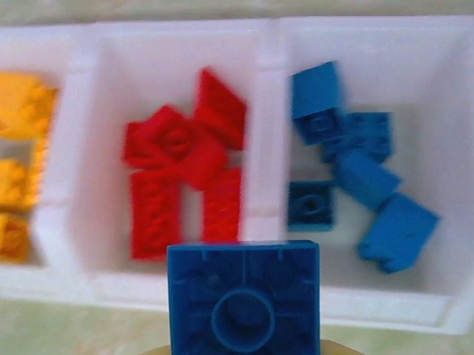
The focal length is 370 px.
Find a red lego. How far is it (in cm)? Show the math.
Position in the image: (155, 187)
Endpoints: (155, 170), (156, 259)
Size in the image = sqrt((156 - 155)^2 + (259 - 170)^2) = 89 px
True size: about 6.5 cm
Depth = focal length * true size / size in the image = 370 * 6.5 / 89 = 27.0 cm
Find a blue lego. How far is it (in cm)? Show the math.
Position in the image: (245, 300)
Endpoints: (171, 343), (318, 341)
Size in the image = sqrt((318 - 171)^2 + (343 - 341)^2) = 147 px
True size: about 3.0 cm
Depth = focal length * true size / size in the image = 370 * 3.0 / 147 = 7.6 cm
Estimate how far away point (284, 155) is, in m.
0.20
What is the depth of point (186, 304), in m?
0.08
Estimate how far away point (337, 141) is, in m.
0.26
